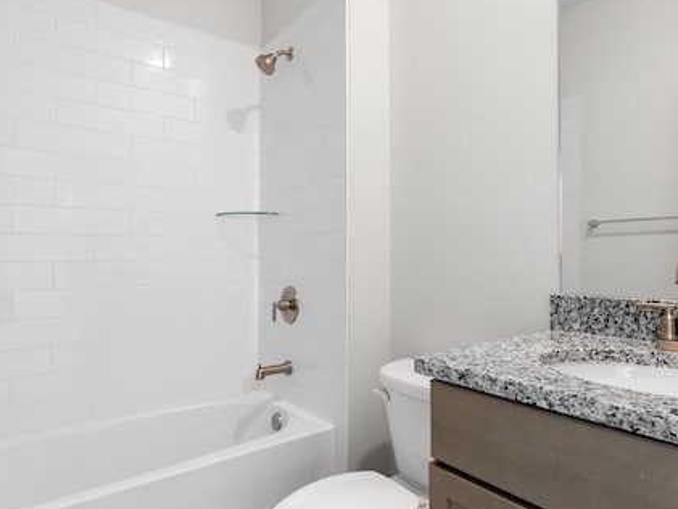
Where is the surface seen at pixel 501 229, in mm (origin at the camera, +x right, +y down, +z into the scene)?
(512, -79, 1391)

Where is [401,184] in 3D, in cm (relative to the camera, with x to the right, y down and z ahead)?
(25, -28, 178)

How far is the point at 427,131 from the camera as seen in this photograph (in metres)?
1.65

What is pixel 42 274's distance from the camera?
71.3 inches

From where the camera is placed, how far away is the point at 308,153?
1.91 meters

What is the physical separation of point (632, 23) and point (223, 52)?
1.74 m

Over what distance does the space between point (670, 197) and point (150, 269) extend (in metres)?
1.89

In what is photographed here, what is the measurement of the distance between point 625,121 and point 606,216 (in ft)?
0.80

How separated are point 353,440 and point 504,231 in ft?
3.09

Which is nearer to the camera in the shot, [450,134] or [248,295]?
[450,134]

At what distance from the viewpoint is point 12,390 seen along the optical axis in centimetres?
176

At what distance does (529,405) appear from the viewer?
69 cm

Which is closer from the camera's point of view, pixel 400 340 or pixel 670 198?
pixel 670 198

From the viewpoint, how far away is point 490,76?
4.65ft

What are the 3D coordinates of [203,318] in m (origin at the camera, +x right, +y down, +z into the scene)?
(-0.61, 0.29, 2.15)

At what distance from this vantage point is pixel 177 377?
82.2 inches

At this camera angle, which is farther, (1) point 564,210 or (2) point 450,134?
(2) point 450,134

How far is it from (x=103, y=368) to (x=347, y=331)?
1022 mm

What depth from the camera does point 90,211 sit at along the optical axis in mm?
1903

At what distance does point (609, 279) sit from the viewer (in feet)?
3.67

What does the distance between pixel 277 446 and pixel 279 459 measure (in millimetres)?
45

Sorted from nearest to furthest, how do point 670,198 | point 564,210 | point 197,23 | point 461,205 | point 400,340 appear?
1. point 670,198
2. point 564,210
3. point 461,205
4. point 400,340
5. point 197,23

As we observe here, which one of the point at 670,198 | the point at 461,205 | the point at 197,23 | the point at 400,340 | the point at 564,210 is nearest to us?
the point at 670,198
